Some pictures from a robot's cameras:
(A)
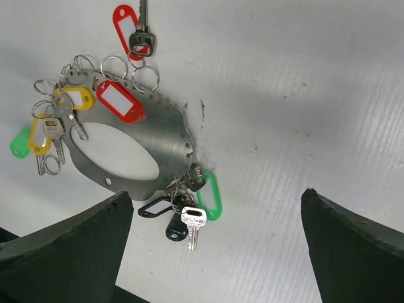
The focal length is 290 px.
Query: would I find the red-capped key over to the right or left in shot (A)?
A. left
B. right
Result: A. left
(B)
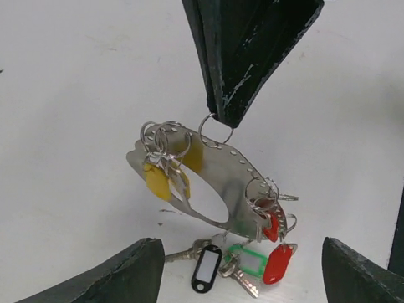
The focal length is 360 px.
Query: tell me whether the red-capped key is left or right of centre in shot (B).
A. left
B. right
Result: B. right
